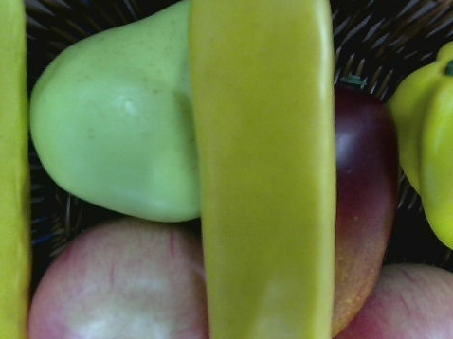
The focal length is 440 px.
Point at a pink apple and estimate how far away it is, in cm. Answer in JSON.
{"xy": [425, 333], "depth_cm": 17.0}
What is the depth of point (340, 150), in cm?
15.2
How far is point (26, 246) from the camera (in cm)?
15.5
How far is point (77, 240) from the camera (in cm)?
16.6
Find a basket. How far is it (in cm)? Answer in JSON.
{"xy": [398, 8], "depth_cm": 16.5}
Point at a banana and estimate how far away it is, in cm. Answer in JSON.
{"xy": [262, 55], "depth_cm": 11.4}
